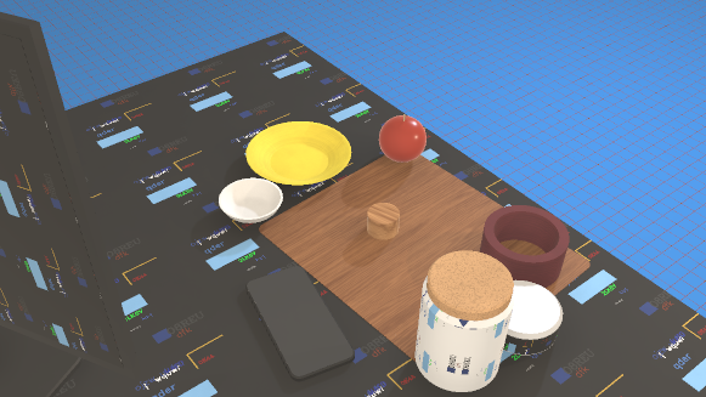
[INFO] distance from camera to the spot at pixel column 332, row 146: 1.080 meters
[INFO] the plate at column 298, row 153 z distance from camera: 1.077 meters
[INFO] depth to the jar at column 463, row 321: 0.707 meters
[INFO] viewer distance to the cylinder at column 383, row 221: 0.937 meters
[INFO] the spot at pixel column 263, row 139 depth (from camera): 1.081 meters
[INFO] greater camera distance (the spot at pixel column 9, row 370, the spot at pixel column 179, row 117): The spot at pixel column 179, row 117
